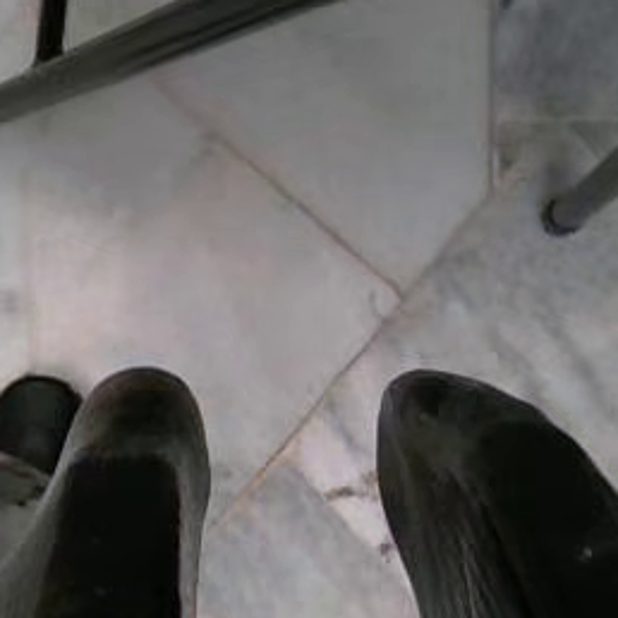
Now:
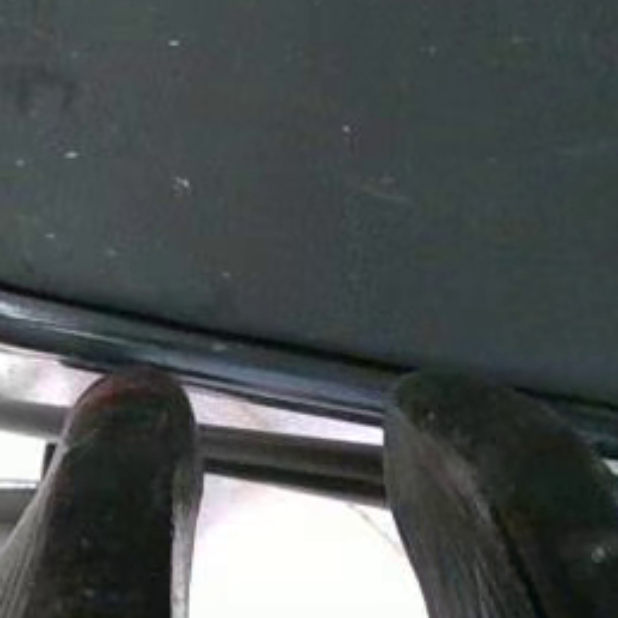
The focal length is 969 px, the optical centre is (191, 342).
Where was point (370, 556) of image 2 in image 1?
[304, 241]
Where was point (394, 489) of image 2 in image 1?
on the gripper
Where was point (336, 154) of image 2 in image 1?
out of view
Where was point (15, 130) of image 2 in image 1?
out of view
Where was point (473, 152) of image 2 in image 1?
out of view
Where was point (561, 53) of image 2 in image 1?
out of view
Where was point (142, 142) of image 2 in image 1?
out of view
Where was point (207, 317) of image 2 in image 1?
out of view
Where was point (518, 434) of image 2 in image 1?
on the gripper
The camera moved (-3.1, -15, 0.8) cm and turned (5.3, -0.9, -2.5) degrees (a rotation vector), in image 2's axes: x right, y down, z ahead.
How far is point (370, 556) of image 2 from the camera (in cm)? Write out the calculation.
Same point in image 1: (304, 241)
Lens distortion: small
Without the rotation = (304, 241) rotated by (-5.3, 0.9, 2.5) degrees = (321, 336)
Disparity in y = 336 - 556 = -220 px
Pixels from centre = 336 - 342 = -6 px
Depth = (focal length * move down - pixels from centre * move ahead) / disparity = (969 * (-15) - (-6) * 0.8) / (-220) = (-14535 - (-4.8)) / (-220) = -14530.2 / (-220) = 66.0 cm
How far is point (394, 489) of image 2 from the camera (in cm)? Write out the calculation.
Same point in image 1: it moves with the camera, so can't triangulate
Depth by eye: about 9.9 cm
